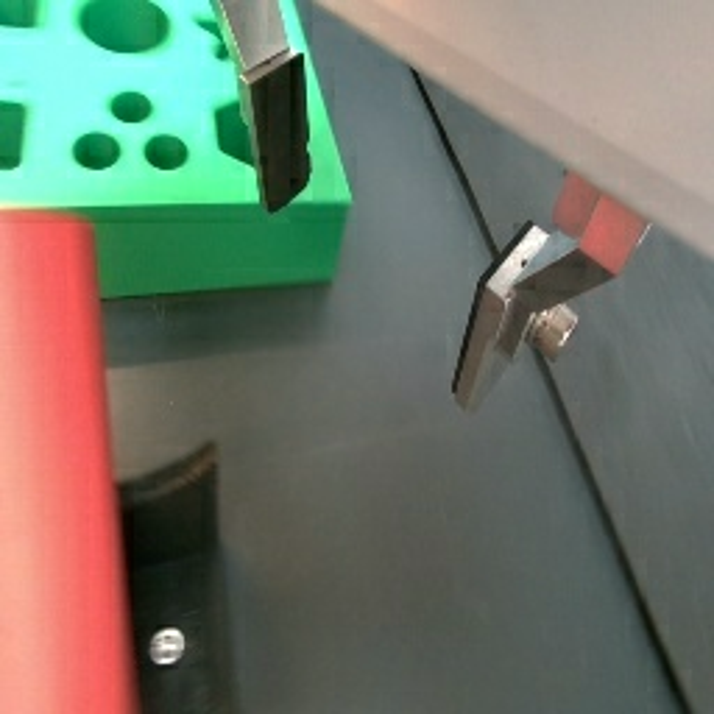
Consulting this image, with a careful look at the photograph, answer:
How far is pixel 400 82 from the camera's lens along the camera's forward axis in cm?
40.3

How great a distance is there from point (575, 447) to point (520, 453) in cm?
4.0

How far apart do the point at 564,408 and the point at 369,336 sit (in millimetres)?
126

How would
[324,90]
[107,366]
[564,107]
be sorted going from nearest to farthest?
1. [564,107]
2. [107,366]
3. [324,90]

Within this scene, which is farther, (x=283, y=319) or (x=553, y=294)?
(x=283, y=319)

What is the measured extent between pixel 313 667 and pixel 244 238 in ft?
0.523

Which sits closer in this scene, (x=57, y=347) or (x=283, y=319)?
(x=57, y=347)

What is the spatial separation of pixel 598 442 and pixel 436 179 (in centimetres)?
19.0

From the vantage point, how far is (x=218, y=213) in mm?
217

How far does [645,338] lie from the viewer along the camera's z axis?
0.822 feet

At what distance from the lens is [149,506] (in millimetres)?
138

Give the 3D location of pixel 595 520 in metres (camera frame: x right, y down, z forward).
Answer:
(0.141, 0.070, 0.246)

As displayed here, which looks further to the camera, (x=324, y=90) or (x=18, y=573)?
(x=324, y=90)

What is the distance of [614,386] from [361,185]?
196mm

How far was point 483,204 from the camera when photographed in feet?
1.094

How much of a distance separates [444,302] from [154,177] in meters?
0.183

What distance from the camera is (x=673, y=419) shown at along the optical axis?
0.767ft

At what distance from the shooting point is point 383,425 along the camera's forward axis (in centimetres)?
24.0

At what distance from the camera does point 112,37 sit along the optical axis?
282 mm

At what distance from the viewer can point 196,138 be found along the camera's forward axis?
0.230 meters

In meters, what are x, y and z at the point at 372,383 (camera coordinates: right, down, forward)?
(0.014, 0.011, 0.250)

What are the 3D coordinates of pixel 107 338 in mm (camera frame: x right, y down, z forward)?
(-124, -7, 223)

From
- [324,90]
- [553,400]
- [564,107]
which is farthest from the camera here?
[324,90]
